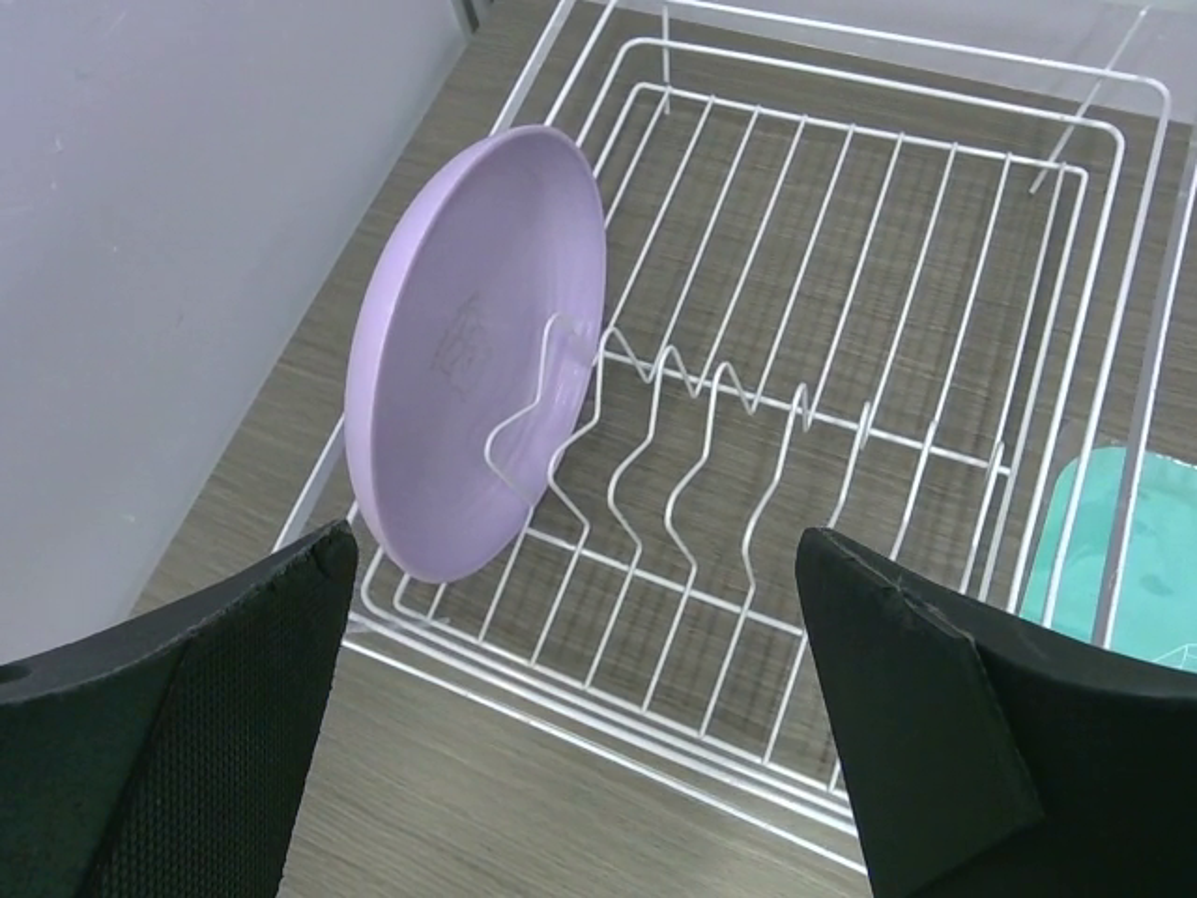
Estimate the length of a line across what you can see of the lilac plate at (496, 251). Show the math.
Physical span ≈ 17.9 cm
Edge pixels: (420, 578), (524, 128)
Apparent span = sqrt((524 - 420)^2 + (578 - 128)^2) = 462 px
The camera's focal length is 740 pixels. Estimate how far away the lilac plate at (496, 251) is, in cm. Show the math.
Depth = focal length * physical span / apparent span = 740 * 17.9 / 462 = 28.7 cm
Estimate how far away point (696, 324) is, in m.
0.432
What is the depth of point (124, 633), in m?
0.089
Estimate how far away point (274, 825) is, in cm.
10.8
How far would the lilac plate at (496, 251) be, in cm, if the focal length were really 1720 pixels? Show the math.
Depth = focal length * physical span / apparent span = 1720 * 17.9 / 462 = 66.6 cm
